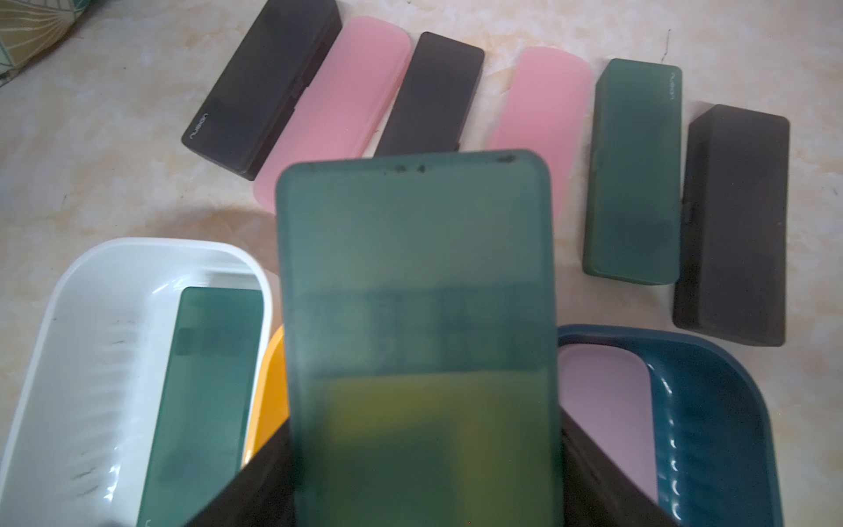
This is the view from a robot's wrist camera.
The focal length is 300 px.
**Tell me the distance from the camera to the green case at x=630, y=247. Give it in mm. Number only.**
258

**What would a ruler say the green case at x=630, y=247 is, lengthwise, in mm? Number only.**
205

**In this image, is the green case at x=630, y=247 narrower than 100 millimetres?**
yep

